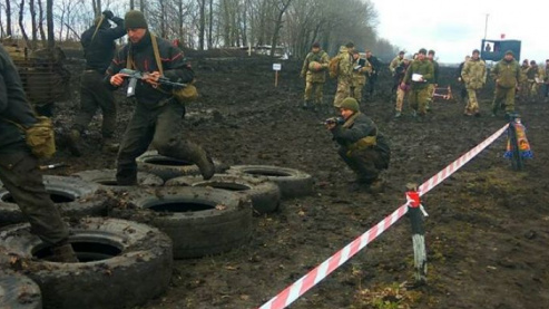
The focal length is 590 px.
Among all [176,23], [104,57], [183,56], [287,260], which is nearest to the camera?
[287,260]

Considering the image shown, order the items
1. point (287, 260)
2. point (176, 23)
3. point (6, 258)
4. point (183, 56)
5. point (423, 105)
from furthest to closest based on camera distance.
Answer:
1. point (176, 23)
2. point (423, 105)
3. point (183, 56)
4. point (287, 260)
5. point (6, 258)

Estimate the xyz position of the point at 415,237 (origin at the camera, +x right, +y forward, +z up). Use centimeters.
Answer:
(105, 437, -61)

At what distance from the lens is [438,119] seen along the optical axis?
1782 cm

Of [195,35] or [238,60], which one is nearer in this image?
[238,60]

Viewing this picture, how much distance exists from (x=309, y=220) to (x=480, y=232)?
182 cm

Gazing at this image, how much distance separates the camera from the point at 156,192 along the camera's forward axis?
5.88 metres

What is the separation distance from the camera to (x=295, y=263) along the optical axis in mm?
5106

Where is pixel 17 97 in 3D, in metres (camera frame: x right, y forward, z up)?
(-1.78, 4.05, 0.39)

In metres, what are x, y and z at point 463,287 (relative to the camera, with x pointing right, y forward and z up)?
(1.48, 4.62, -1.03)

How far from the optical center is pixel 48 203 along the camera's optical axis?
414 centimetres

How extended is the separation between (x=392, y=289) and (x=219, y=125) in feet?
33.3

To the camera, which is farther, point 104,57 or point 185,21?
point 185,21

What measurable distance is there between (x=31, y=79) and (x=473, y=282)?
8.17m

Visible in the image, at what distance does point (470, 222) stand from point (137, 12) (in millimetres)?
4269

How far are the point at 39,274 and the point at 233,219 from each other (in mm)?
1929

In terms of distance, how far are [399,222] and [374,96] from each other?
2001 centimetres

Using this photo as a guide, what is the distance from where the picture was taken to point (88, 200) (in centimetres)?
540

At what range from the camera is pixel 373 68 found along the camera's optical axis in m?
24.5

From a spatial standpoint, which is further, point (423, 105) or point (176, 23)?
point (176, 23)

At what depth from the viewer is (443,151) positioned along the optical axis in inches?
463

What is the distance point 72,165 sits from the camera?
8913 mm

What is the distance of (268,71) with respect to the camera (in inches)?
1156
